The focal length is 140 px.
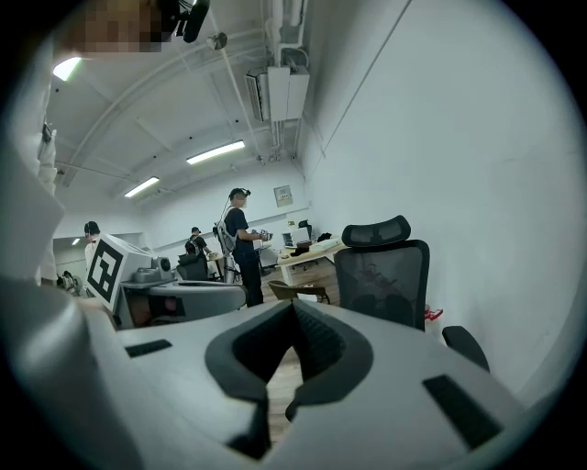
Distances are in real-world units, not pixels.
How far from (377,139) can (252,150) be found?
2.895 metres

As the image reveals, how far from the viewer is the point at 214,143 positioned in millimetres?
2411

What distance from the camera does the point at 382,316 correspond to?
53.7 centimetres

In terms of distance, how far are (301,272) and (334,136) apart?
2.466m

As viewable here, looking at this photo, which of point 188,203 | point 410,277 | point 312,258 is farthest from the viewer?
point 188,203

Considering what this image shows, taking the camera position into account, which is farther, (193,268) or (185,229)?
(185,229)

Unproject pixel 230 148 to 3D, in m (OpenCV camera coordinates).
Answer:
(-1.123, -1.506, 2.145)

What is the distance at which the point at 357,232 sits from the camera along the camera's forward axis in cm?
73.3

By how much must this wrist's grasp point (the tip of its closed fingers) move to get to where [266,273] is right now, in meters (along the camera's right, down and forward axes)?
(-0.660, 0.981, 3.240)

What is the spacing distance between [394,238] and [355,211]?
103.4cm

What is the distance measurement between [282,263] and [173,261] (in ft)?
12.905

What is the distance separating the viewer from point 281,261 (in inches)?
58.19

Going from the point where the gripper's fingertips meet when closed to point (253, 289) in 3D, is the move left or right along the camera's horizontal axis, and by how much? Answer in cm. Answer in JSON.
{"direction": "left", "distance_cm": 48.1}

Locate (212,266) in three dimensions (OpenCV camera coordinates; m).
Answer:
(-2.202, 0.951, 3.401)

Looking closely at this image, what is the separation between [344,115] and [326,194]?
4.178 ft

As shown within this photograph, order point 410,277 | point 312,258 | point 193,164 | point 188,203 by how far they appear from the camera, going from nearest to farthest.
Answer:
point 410,277, point 312,258, point 193,164, point 188,203

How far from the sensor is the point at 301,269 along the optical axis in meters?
2.968

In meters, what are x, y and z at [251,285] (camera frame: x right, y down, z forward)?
(-0.508, 0.666, 1.599)

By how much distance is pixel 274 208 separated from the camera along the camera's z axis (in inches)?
139.21

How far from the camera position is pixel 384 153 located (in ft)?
2.861

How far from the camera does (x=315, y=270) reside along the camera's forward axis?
2759 mm

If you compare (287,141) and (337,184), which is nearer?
(337,184)

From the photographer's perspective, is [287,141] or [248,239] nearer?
[248,239]

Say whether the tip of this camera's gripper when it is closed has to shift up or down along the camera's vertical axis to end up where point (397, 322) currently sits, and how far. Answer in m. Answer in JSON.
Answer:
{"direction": "down", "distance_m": 0.372}

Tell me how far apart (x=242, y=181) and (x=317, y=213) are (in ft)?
7.041

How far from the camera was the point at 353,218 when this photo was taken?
5.348 feet

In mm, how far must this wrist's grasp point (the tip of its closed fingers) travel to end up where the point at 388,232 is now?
718
